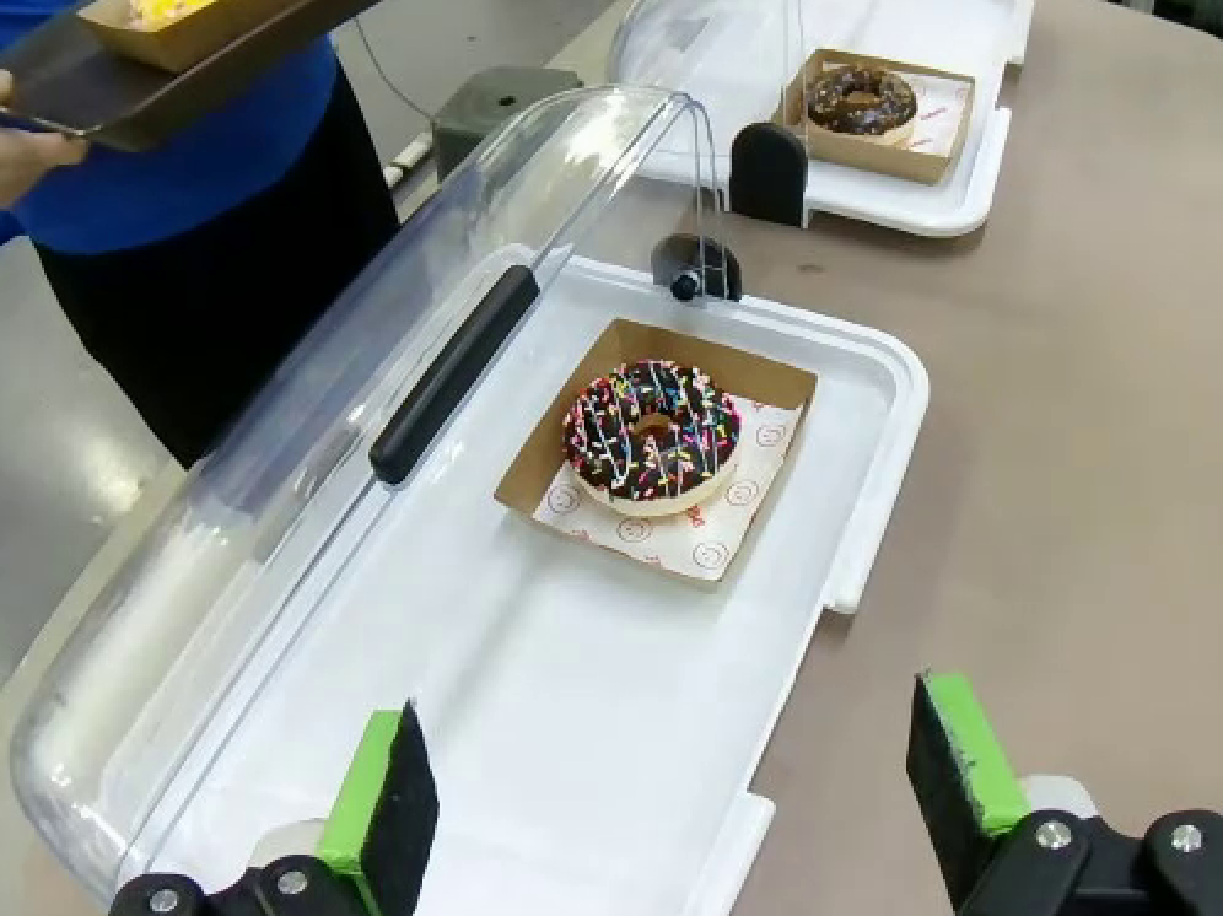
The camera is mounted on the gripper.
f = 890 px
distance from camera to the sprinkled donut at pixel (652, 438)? around 464 mm
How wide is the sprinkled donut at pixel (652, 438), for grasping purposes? around 92 mm
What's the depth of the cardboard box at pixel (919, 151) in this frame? around 604 mm
